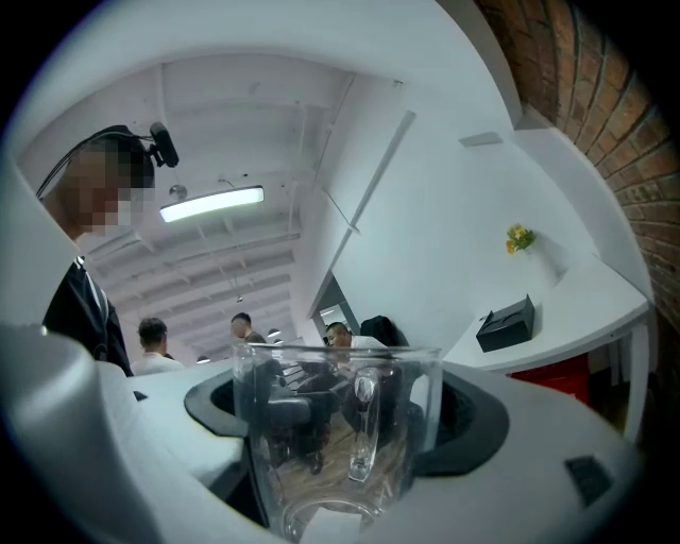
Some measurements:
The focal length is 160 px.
The surface at (x=473, y=282) and the surface at (x=268, y=222): distance, in cm? Tell me briefly.

Estimated: 306cm.

Say how much deeper the surface at (x=268, y=222) sits than the surface at (x=473, y=282). (in cm) Tell me briefly.

190cm farther.

please estimate depth for the surface at (x=243, y=137)
(in cm) Tell me briefly.

It's 130cm away.

Would the surface at (x=350, y=198) be farther from the viewpoint than the surface at (x=315, y=309)?

No.

How distant is the surface at (x=243, y=137) from the surface at (x=350, y=198), in cm? Tell me briefly.

roughly 140cm

distance from camera to the surface at (x=276, y=162), in cm? Tell me briefly.

Roughly 170cm.

